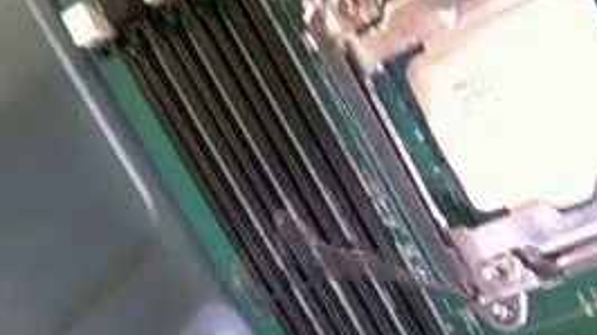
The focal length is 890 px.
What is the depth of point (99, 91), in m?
0.217
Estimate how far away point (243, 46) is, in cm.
20.6
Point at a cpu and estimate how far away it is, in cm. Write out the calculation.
Location: (535, 97)
Opposite edges: (488, 15), (580, 200)
Size in the image = sqrt((580 - 488)^2 + (200 - 15)^2) = 207 px
Real size: about 4.5 cm
Distance = focal length * real size / size in the image = 890 * 4.5 / 207 = 19.3 cm
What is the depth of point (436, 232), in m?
0.210
